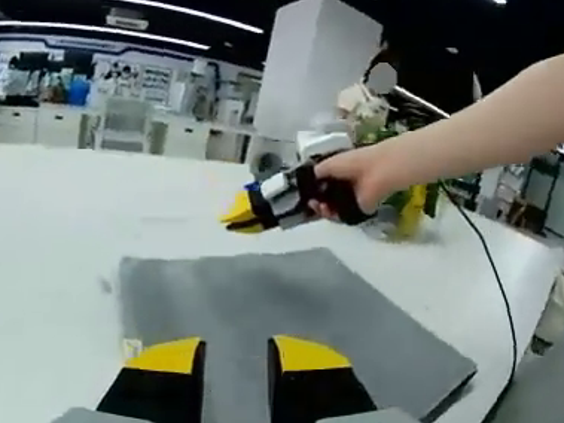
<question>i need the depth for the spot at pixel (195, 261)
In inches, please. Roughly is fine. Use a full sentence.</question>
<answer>The estimated depth of the spot at pixel (195, 261) from the camera is 18 inches.</answer>
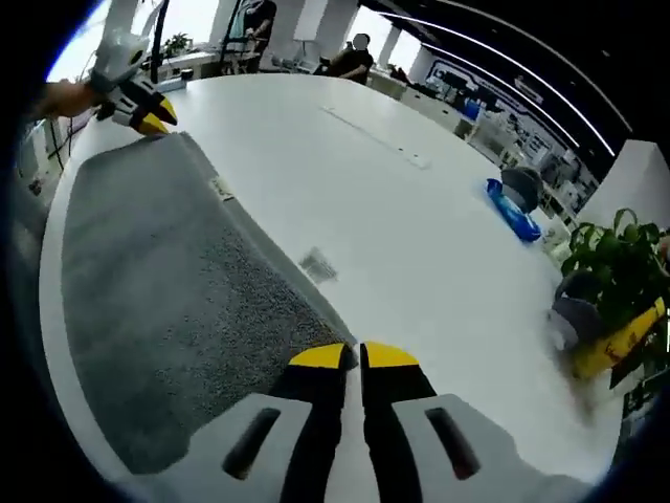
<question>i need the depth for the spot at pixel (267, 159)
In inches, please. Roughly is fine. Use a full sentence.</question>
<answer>The estimated depth of the spot at pixel (267, 159) from the camera is 9 inches.</answer>
